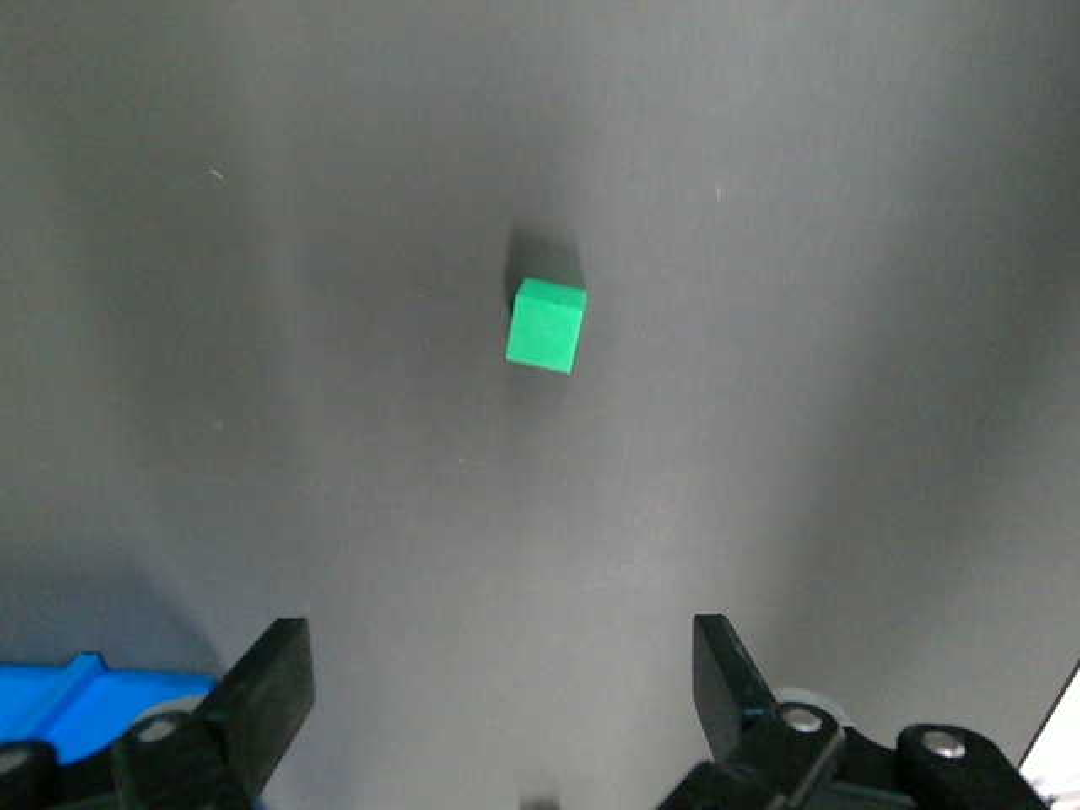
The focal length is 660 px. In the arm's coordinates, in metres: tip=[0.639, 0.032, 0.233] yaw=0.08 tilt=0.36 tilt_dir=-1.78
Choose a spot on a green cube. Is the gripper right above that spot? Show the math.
Green cube: pixel (549, 311)
Spot straight below the gripper: (563, 371)
Offset right in the image ~ -0.006 m
Offset up in the image ~ 0.033 m
Image right, in the arm's axes = (cos(yaw), sin(yaw)) = (cos(0.08), sin(0.08)) = (0.997, 0.080)
Image up, in the arm's axes = (-sin(yaw), cos(yaw)) = (-0.080, 0.997)
Move = offset right * image right + offset up * image up = -0.006 * (0.997, 0.080) + 0.033 * (-0.080, 0.997) = (-0.009, 0.032) m
Goal = tip + move = (0.639, 0.032) + (-0.009, 0.032) = (0.630, 0.064) m
Length of the move = sqrt((-0.009)**2 + 0.032**2) = 0.033 m
Lined up (within 0.02 m)? 0.033 >= 0.02, so no
